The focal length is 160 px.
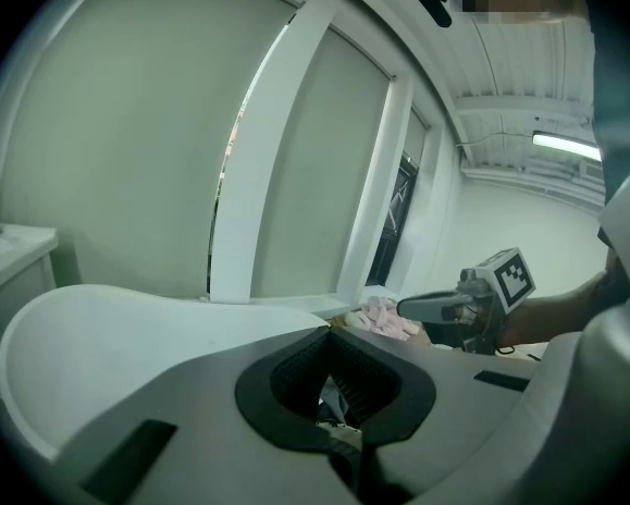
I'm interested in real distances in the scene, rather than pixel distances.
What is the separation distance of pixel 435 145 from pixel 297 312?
2514 millimetres

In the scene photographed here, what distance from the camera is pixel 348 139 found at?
1.075m

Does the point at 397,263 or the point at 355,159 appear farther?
the point at 397,263

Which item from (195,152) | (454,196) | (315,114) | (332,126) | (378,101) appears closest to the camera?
(195,152)

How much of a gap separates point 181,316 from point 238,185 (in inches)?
26.43

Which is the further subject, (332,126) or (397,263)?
(397,263)

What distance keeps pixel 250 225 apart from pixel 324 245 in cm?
63.9

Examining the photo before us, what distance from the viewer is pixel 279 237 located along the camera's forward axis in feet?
3.435

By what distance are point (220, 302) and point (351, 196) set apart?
3.841 feet

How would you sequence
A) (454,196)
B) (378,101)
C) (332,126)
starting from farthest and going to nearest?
(454,196) > (378,101) > (332,126)

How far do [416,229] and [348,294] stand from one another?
1248 millimetres

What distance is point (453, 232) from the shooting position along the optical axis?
2603 millimetres

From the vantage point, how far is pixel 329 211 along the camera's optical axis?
119.1 cm

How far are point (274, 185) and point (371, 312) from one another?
0.956m

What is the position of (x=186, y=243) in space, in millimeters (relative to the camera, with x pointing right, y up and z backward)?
(-679, 45, -753)

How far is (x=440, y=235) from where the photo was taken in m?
2.212

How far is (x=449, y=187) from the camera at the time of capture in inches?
79.00

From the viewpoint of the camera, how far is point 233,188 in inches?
26.56

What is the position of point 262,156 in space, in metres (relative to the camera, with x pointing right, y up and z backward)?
(-0.252, 0.452, -0.693)

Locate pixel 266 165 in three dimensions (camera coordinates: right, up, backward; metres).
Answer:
(-0.238, 0.411, -0.716)

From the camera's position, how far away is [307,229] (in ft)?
3.740

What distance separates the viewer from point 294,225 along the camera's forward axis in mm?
1076

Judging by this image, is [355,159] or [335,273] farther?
[335,273]
